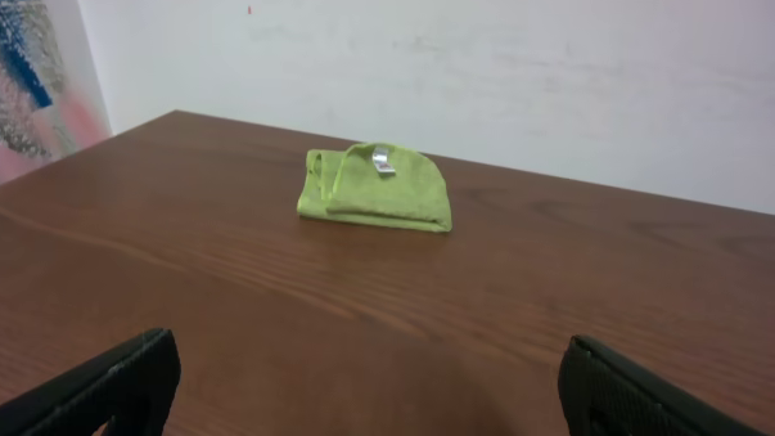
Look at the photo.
What's the lateral misalignment of the green cloth located at (356, 196) relative to the jaws?
Answer:
left: 12 mm
Give the along-axis distance from the fingertip plane to the green cloth located at (356, 196).
Answer:
343 mm
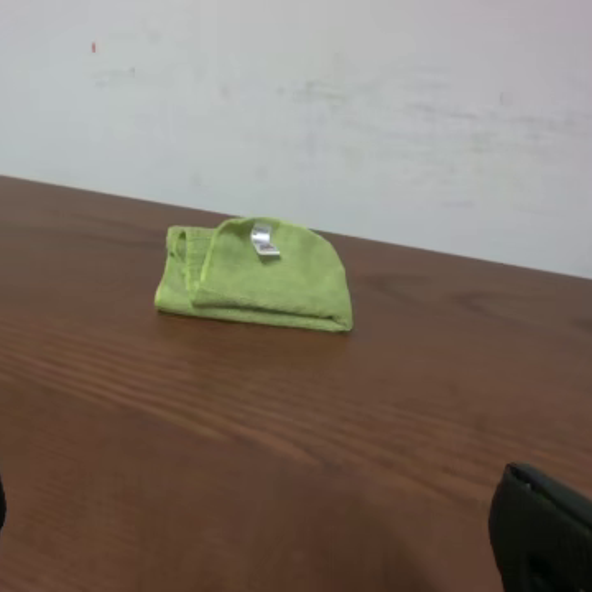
What's the lateral misalignment of the small white tag located at (260, 231) relative to the jaws?
Answer:
right: 14 mm
Give the along-axis distance from the fingertip plane to the small white tag located at (260, 231).
Answer:
406 mm
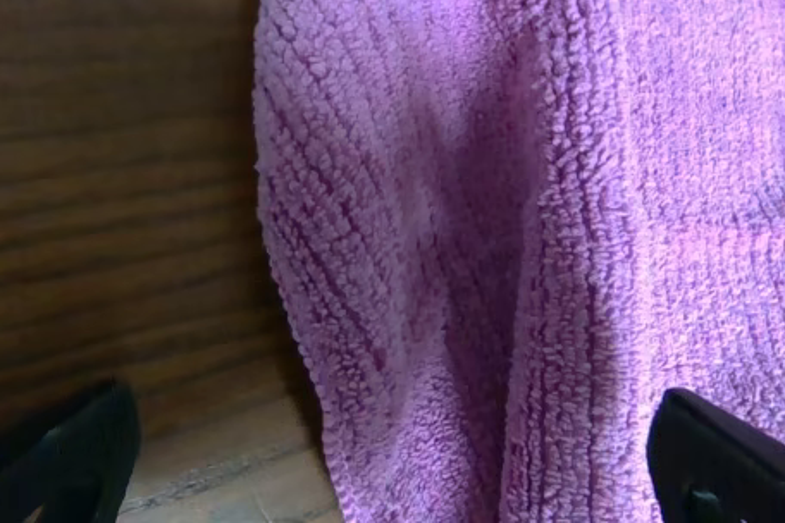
What's the lateral misalignment of the purple cloth located at (575, 222) relative to the jaws?
Answer:
right: 41 mm
Give the along-axis distance from the fingertip plane to the purple cloth located at (575, 222).
Answer:
37 mm
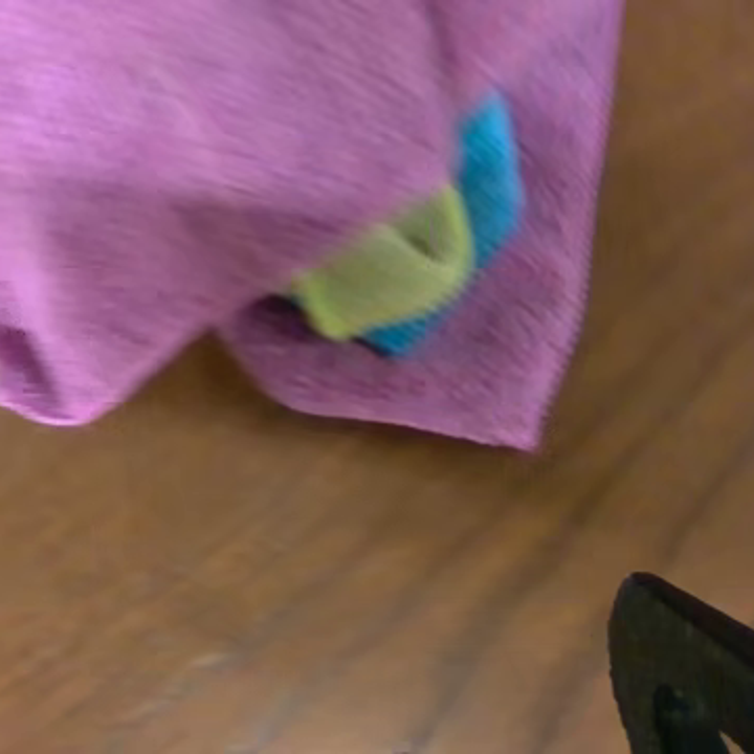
What's the lateral misalignment of the purple cloth located at (158, 145) relative to the jaws?
Answer:
left: 25 mm
Give the along-axis distance from the fingertip plane to the purple cloth located at (158, 145).
Answer:
68 mm
